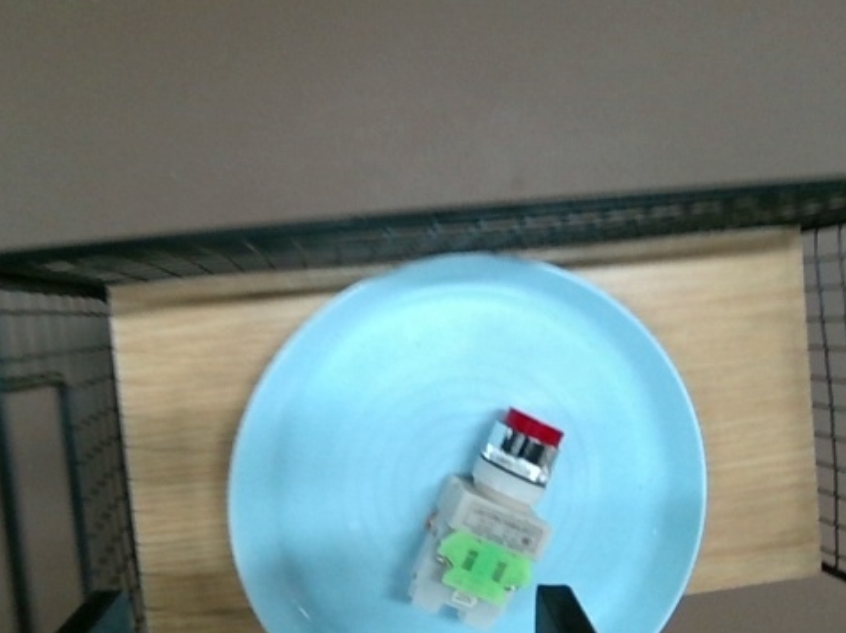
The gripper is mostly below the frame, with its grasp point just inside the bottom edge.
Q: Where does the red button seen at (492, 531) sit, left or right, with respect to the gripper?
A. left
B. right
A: B. right
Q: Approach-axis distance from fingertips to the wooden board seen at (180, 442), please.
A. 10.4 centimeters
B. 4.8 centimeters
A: A. 10.4 centimeters
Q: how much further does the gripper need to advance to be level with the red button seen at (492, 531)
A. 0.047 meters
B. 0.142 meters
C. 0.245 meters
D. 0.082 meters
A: D. 0.082 meters
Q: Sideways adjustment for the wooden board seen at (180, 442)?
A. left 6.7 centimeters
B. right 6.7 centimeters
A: A. left 6.7 centimeters
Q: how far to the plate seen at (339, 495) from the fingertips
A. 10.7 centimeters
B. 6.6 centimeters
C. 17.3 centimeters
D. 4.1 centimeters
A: A. 10.7 centimeters
